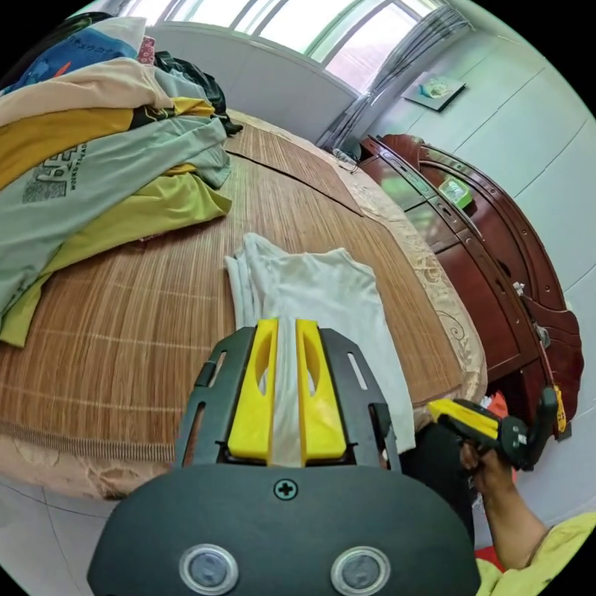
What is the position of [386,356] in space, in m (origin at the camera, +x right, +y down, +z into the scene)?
(0.225, 0.140, 0.492)

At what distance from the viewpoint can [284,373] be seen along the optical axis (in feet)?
0.97

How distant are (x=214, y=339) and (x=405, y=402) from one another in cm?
45.5

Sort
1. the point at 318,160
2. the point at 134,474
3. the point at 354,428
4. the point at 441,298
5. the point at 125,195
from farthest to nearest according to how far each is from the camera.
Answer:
the point at 318,160 > the point at 441,298 > the point at 125,195 > the point at 134,474 > the point at 354,428

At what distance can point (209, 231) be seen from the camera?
45.5 cm

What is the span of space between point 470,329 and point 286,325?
44.10 inches

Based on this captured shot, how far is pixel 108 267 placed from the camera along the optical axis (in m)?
0.28

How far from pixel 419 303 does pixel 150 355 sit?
1017mm

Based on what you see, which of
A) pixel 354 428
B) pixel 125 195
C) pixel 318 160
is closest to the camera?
pixel 354 428

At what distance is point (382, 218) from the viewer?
4.523 ft

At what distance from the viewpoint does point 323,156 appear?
1735mm

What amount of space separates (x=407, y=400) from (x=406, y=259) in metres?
0.96

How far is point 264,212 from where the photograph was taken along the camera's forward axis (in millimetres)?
617

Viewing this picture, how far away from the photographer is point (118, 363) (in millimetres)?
211

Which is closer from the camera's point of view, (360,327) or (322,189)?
(360,327)

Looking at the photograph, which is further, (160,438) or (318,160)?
(318,160)

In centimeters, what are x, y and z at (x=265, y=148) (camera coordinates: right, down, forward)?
(-17.0, -86.9, 105.6)

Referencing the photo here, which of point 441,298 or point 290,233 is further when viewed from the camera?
point 441,298

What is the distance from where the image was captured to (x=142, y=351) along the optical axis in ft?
0.79

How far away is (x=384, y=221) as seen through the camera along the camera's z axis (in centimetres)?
136.3

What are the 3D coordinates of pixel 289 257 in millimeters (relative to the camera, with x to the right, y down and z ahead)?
(-20, -94, 488)

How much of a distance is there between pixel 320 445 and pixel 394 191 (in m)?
2.08

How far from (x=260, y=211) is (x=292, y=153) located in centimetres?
97.6
